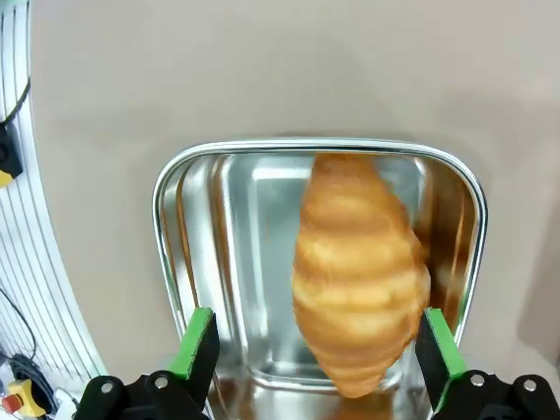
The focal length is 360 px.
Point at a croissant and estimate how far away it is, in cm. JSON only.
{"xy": [360, 276], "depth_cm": 14.9}
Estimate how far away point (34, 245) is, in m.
0.39
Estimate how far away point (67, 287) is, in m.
0.41
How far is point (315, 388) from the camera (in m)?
0.22
